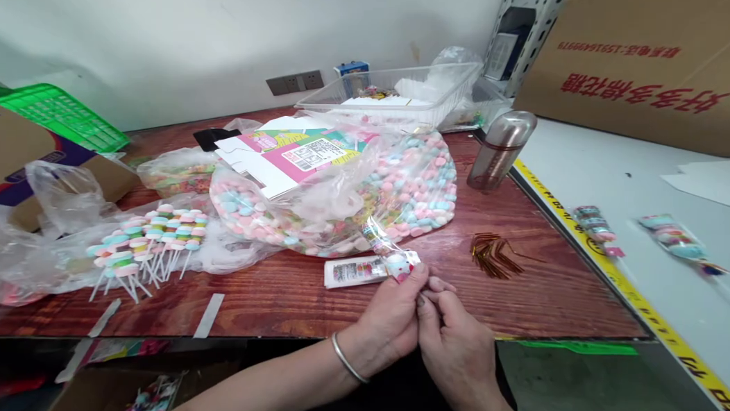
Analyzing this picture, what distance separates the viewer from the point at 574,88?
0.573 metres

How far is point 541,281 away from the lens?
1.185 feet

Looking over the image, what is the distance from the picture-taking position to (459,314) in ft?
0.778

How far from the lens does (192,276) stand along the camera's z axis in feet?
1.399

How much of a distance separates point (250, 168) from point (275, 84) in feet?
2.790

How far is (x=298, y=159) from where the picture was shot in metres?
0.440

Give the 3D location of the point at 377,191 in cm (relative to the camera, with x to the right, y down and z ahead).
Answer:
(2.3, -3.8, 43.9)

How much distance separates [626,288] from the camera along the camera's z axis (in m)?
0.344

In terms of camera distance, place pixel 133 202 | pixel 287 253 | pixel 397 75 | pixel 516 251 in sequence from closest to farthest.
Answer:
pixel 516 251 < pixel 287 253 < pixel 133 202 < pixel 397 75

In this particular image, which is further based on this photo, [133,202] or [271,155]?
[133,202]

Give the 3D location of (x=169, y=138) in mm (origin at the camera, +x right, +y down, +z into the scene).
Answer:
(-923, -416, 939)

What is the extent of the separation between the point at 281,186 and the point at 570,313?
1.634 ft

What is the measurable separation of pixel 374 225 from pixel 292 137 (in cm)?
34.9

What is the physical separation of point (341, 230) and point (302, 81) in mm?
1006

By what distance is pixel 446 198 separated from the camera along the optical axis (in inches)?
17.92

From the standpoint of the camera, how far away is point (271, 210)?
14.34 inches

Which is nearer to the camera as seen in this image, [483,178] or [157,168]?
[483,178]

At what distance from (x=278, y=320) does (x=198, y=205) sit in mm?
386

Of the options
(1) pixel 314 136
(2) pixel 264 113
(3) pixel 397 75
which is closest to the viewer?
(1) pixel 314 136

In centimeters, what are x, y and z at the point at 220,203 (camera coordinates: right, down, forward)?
(-29.1, -0.6, 41.5)

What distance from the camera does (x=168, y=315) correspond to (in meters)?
0.376

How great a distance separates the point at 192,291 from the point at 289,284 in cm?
19.7

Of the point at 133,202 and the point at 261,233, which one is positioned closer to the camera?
the point at 261,233
